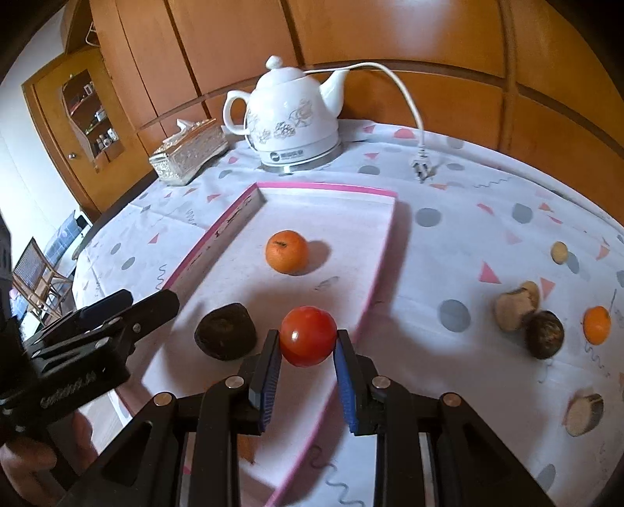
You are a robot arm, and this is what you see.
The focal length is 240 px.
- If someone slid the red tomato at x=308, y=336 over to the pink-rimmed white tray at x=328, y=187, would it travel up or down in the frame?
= up
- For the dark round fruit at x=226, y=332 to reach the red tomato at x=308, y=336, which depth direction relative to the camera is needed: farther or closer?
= closer
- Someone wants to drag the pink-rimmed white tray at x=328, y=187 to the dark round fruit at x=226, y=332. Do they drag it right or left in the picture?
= left
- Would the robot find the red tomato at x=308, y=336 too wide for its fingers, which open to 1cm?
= Yes.
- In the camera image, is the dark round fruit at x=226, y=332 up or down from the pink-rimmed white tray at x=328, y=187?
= down
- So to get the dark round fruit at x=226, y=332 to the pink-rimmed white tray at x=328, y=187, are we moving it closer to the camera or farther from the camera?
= farther
